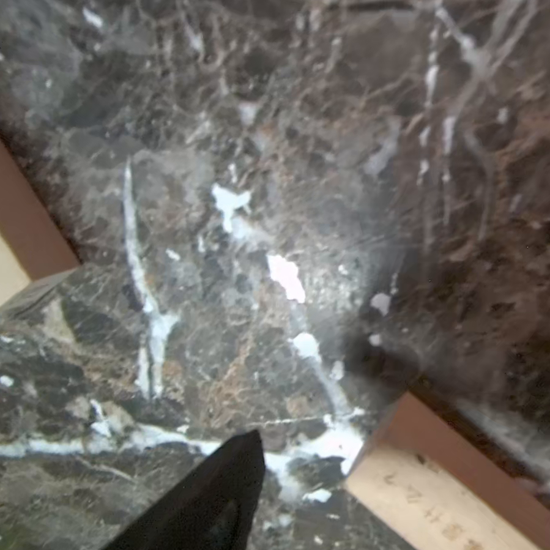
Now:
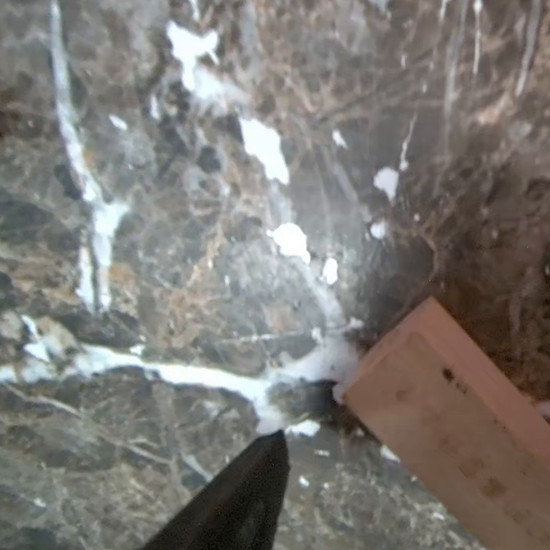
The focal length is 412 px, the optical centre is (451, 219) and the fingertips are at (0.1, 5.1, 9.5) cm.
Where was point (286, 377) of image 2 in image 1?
[302, 453]
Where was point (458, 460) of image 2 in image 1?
[441, 526]
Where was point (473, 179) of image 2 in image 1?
[448, 302]
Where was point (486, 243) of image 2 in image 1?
[460, 351]
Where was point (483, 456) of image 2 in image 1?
[461, 522]
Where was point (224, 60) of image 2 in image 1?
[255, 211]
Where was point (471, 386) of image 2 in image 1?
[442, 467]
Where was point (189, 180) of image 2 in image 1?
[227, 298]
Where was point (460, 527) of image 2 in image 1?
out of view
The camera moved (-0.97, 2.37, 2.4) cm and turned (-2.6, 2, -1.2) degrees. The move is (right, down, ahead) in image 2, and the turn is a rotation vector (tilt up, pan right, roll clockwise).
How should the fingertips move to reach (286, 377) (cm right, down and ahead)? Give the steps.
Match in image 1: (302, 453)
Lens distortion: small, but non-square pixels can throw off triangulation
Depth by eye ≈ 10.7 cm
Right of the camera ≈ -4.3 cm
Down from the camera ≈ 3.8 cm
Offset = (right, down, depth) − fingertips = (-4.3, 3.8, 10.7) − (0.1, 5.1, 9.5) = (-4.4, -1.3, 1.2) cm
Between the fingers? no
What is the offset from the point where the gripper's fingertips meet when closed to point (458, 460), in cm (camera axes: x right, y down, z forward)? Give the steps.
Match in image 1: (441, 526)
Lens distortion: small, but non-square pixels can throw off triangulation
Depth by eye ≈ 8.8 cm
Right of the camera ≈ 0.2 cm
Down from the camera ≈ 4.8 cm
Offset = (right, down, depth) − fingertips = (0.2, 4.8, 8.8) − (0.1, 5.1, 9.5) = (0.1, -0.3, -0.7) cm
Between the fingers? yes
